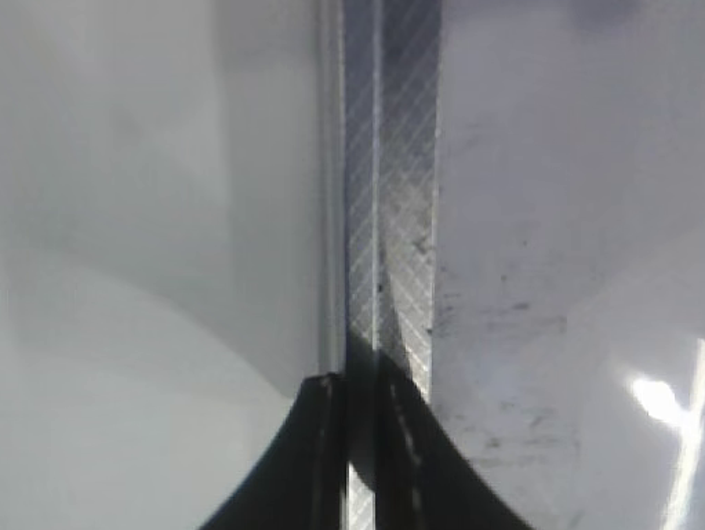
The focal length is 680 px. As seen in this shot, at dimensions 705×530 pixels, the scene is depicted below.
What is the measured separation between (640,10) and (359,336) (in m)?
0.064

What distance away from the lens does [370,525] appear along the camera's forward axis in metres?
0.105

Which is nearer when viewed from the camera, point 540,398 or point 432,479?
point 432,479

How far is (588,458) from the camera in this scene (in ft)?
0.431

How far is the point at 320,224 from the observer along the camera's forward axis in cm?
11.0

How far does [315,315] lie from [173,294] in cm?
2.4

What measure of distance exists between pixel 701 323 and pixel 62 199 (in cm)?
11.0

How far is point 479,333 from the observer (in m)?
0.114

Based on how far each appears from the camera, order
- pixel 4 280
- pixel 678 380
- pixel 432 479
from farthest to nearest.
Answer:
pixel 678 380
pixel 4 280
pixel 432 479

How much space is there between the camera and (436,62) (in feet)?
0.313

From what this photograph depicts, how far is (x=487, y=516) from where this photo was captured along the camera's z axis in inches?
3.03

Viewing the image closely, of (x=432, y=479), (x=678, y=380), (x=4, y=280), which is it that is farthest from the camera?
(x=678, y=380)

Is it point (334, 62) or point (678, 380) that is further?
point (678, 380)

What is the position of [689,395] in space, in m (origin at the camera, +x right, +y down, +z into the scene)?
(0.063, 0.024, 0.129)

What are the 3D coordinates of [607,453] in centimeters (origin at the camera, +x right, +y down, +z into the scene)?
(4.9, 3.6, 13.2)

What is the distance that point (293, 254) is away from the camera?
113 millimetres

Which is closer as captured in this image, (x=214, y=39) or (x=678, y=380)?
(x=214, y=39)

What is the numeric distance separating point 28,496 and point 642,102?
12.2 cm

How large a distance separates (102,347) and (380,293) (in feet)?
0.154

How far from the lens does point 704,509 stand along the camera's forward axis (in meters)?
0.143

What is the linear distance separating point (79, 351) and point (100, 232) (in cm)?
2.1

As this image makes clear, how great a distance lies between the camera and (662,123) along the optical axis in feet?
0.350

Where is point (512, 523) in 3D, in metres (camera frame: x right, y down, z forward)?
(0.017, 0.028, 0.075)
